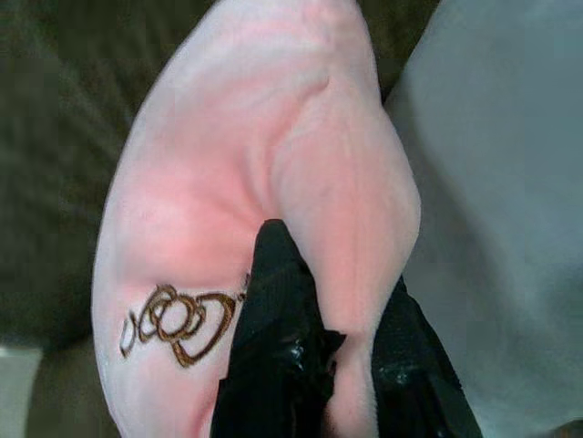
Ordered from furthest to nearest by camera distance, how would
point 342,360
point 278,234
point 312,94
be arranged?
point 312,94 → point 278,234 → point 342,360

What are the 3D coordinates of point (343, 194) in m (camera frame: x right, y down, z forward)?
(0.009, -0.004, 0.068)

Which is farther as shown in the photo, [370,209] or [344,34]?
[344,34]

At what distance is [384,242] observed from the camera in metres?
0.066

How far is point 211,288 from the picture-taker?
0.339 feet

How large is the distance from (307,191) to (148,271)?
7.4cm

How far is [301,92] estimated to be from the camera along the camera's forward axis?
110 mm

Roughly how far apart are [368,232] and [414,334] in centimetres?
1.8

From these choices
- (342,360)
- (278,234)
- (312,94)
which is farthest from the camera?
(312,94)

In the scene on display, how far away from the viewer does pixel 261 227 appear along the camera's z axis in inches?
3.71

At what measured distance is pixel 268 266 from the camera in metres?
0.074

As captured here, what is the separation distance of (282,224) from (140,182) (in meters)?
0.085

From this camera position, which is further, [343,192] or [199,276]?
[199,276]

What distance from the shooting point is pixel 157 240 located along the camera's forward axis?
12.5 centimetres

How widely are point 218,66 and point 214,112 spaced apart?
0.023 meters

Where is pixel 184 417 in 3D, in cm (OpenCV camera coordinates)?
(-2.7, 4.9, 9.0)

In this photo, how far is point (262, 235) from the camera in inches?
3.50

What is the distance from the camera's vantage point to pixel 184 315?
105mm

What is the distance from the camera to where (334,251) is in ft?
0.209

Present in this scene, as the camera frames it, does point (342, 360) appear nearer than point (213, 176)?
Yes

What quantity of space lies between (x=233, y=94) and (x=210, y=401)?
9.7 cm

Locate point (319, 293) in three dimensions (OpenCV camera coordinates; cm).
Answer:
(0.4, 1.3, 6.3)

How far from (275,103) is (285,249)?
0.187 feet
